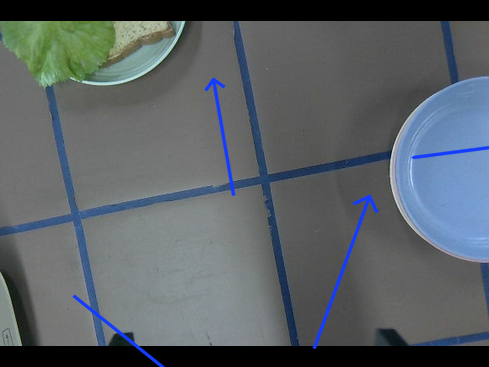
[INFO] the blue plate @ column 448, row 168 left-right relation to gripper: right
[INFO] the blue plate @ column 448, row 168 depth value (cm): 46.1
